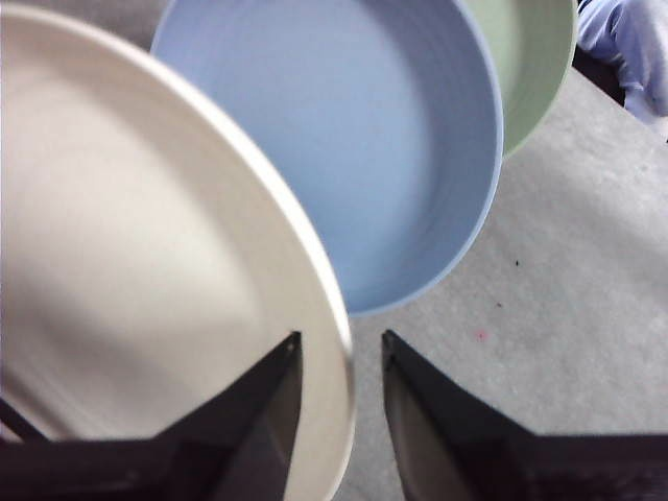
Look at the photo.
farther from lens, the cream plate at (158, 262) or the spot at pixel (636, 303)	spot at pixel (636, 303)
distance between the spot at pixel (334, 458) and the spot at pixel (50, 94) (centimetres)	14
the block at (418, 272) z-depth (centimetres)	Not visible.
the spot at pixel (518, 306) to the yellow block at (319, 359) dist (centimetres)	Not found.
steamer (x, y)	Not in this picture.
